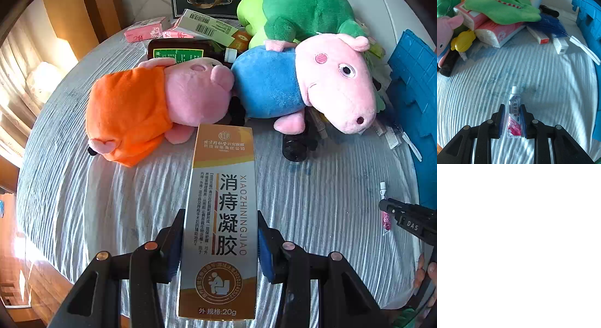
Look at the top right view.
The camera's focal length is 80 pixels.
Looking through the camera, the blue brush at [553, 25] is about 14.1 centimetres away.
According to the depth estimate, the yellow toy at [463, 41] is 13.1 centimetres from the camera.
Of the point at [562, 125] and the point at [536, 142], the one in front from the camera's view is the point at [536, 142].
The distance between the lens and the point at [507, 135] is 11.4 centimetres.
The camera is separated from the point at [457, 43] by 12.5 centimetres.
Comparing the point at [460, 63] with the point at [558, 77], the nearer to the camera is the point at [558, 77].
